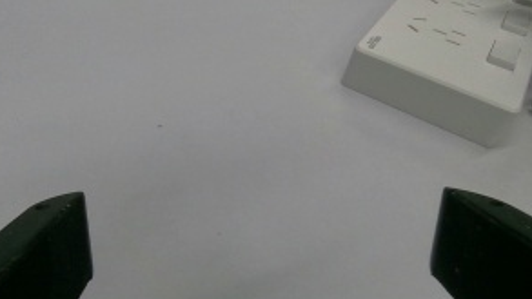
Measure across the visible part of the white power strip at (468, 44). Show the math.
True size ≈ 8.3 cm
Edges: (389, 10), (531, 71)
Size in pixels = sqrt((531 - 389)^2 + (71 - 10)^2) = 155 px
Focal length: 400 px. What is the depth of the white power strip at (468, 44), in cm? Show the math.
Distance from the camera = focal length * true size / size in pixels = 400 * 8.3 / 155 = 21.4 cm
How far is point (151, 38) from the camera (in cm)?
24.7
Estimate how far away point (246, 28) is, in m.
0.262
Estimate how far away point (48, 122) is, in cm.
19.6
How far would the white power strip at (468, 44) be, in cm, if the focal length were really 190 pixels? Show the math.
Distance from the camera = focal length * true size / size in pixels = 190 * 8.3 / 155 = 10.2 cm
